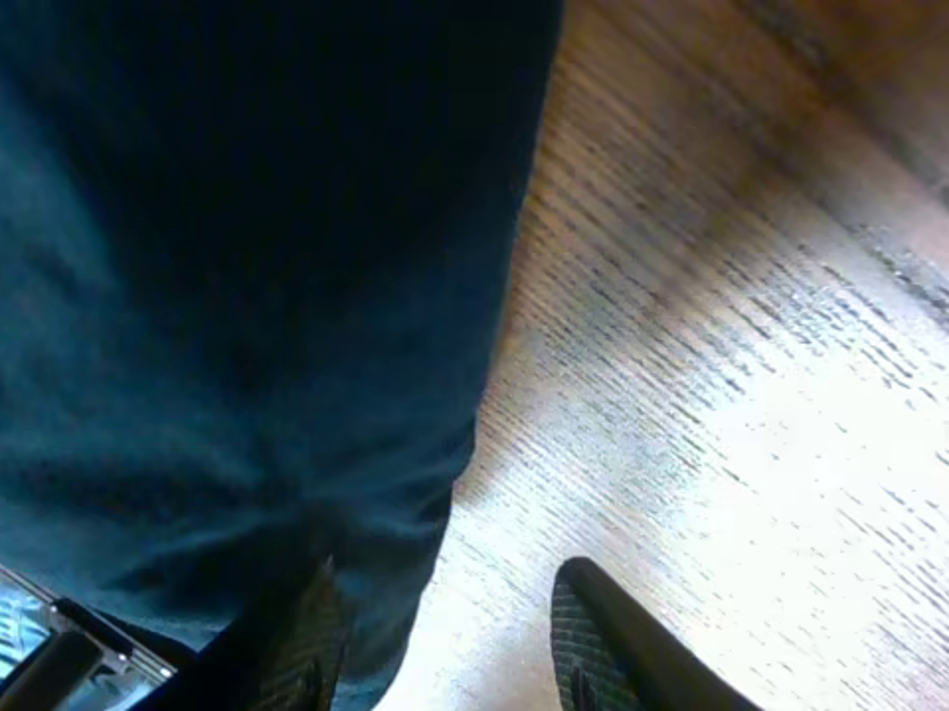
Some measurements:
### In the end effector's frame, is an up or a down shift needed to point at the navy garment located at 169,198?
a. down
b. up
b

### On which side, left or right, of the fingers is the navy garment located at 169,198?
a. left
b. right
a

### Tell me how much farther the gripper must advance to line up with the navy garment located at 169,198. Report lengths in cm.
1.8 cm

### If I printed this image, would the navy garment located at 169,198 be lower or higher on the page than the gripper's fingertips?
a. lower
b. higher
b

